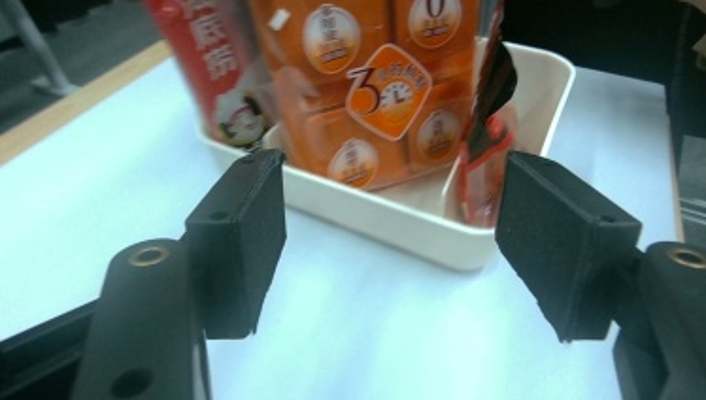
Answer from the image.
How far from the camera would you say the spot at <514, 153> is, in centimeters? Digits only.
10.5
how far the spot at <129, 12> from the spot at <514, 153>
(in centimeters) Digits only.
257.4
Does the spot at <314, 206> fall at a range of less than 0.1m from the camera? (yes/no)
No
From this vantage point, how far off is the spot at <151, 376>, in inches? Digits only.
2.0
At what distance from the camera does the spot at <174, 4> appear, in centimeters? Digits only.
21.5
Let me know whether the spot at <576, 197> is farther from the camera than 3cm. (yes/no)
Yes
